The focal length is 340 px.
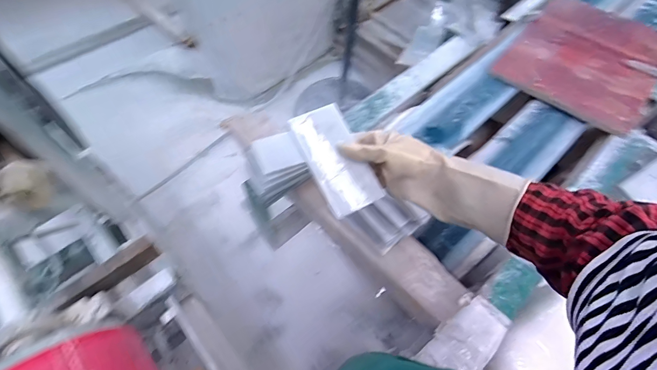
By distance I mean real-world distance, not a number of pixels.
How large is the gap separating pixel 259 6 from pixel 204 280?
3.735 feet

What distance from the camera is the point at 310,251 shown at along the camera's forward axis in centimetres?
122.7

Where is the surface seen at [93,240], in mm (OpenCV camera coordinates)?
(-639, 152, 931)

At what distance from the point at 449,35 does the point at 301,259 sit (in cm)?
84.7

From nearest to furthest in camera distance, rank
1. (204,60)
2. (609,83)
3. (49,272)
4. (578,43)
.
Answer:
1. (609,83)
2. (578,43)
3. (49,272)
4. (204,60)

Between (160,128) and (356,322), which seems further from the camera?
(160,128)

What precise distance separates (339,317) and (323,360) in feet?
0.47

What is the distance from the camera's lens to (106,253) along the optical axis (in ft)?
3.08

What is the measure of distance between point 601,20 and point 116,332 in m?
1.23

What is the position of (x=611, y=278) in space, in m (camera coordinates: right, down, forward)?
(0.198, 0.065, 0.239)

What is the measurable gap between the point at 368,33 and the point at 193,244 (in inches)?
48.03

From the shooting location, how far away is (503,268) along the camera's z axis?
0.57 m

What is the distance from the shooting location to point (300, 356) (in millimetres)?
1153

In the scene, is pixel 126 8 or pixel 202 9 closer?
pixel 202 9

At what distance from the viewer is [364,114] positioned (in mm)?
741

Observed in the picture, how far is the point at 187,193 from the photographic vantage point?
148.0cm

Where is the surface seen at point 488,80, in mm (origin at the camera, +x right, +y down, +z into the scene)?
(340, -222, 727)

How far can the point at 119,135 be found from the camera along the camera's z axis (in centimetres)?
171.6

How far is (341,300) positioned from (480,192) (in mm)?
911

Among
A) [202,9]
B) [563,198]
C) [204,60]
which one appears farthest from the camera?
[204,60]

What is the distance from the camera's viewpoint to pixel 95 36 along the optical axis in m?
1.82

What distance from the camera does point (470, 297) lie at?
55.2 centimetres
